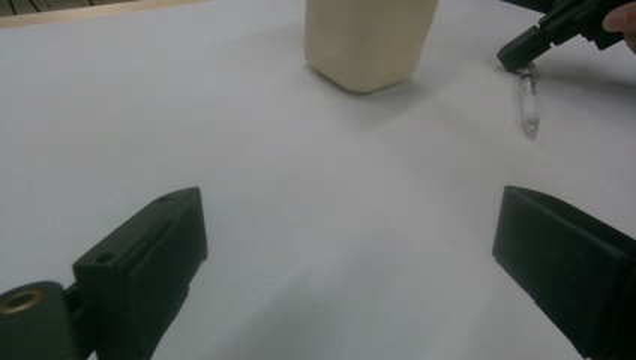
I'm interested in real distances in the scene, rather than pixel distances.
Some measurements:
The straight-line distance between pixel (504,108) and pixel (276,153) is 20.0 cm.
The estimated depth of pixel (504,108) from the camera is 27.1 cm.
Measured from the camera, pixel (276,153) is 20.2 cm away.
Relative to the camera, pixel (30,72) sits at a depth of 24.1 cm.
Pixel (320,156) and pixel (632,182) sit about 21.1 cm from each other.
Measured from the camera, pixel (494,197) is 19.3 cm away.
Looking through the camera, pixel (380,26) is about 21.7 cm away.
